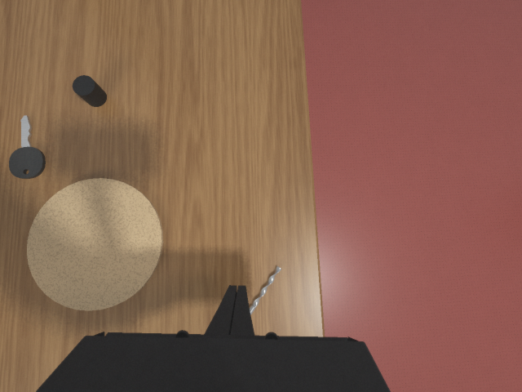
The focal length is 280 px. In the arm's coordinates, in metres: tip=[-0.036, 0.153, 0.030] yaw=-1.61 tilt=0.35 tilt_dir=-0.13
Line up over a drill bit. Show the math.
Drill bit: at (264, 289)
Where the gripper would land: (239, 279)
Error right in the picture ≈ 0.019 m
Error up in the picture ≈ -0.007 m
Picture right, in the arm's axes = (cos(yaw), sin(yaw)) = (cos(-1.61), sin(-1.61)) = (-0.039, -0.999)
Picture up, in the arm's axes = (-sin(yaw), cos(yaw)) = (0.999, -0.039)
Move = error right × picture right + error up × picture up = 0.019 × (-0.039, -0.999) + (-0.007) × (0.999, -0.039) = (-0.008, -0.019) m
New position = tip + move = (-0.036, 0.153) + (-0.008, -0.019) = (-0.044, 0.134) m
Length of the move = √((-0.008)² + (-0.019)²) = 0.021 m
Lined up before the move (within 0.02 m)? 0.021 ≥ 0.02, so no
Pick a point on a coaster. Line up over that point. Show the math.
Coaster: at (94, 244)
Where the gripper would land: (239, 279)
Error right in the picture ≈ -0.104 m
Error up in the picture ≈ 0.022 m
Picture right, in the arm's axes = (cos(yaw), sin(yaw)) = (cos(-1.61), sin(-1.61)) = (-0.039, -0.999)
Picture up, in the arm's axes = (-sin(yaw), cos(yaw)) = (0.999, -0.039)
Move = error right × picture right + error up × picture up = -0.104 × (-0.039, -0.999) + 0.022 × (0.999, -0.039) = (0.026, 0.103) m
New position = tip + move = (-0.036, 0.153) + (0.026, 0.103) = (-0.010, 0.256) m
Length of the move = √(0.026² + 0.103²) = 0.106 m
Lined up before the move (within 0.02 m)? 0.106 ≥ 0.02, so no
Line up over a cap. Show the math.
Cap: at (89, 90)
Where the gripper would land: (239, 279)
Error right in the picture ≈ -0.113 m
Error up in the picture ≈ 0.132 m
Picture right, in the arm's axes = (cos(yaw), sin(yaw)) = (cos(-1.61), sin(-1.61)) = (-0.039, -0.999)
Picture up, in the arm's axes = (-sin(yaw), cos(yaw)) = (0.999, -0.039)
Move = error right × picture right + error up × picture up = -0.113 × (-0.039, -0.999) + 0.132 × (0.999, -0.039) = (0.136, 0.108) m
New position = tip + move = (-0.036, 0.153) + (0.136, 0.108) = (0.100, 0.261) m
Length of the move = √(0.136² + 0.108²) = 0.174 m
Lined up before the move (within 0.02 m)? 0.174 ≥ 0.02, so no
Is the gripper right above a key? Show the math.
Key: at (26, 155)
Where the gripper would land: (239, 279)
Error right in the picture ≈ -0.161 m
Error up in the picture ≈ 0.086 m
Picture right, in the arm's axes = (cos(yaw), sin(yaw)) = (cos(-1.61), sin(-1.61)) = (-0.039, -0.999)
Picture up, in the arm's axes = (-sin(yaw), cos(yaw)) = (0.999, -0.039)
Move = error right × picture right + error up × picture up = -0.161 × (-0.039, -0.999) + 0.086 × (0.999, -0.039) = (0.092, 0.157) m
New position = tip + move = (-0.036, 0.153) + (0.092, 0.157) = (0.056, 0.310) m
Length of the move = √(0.092² + 0.157²) = 0.182 m
Lined up (within 0.02 m)? 0.182 ≥ 0.02, so no
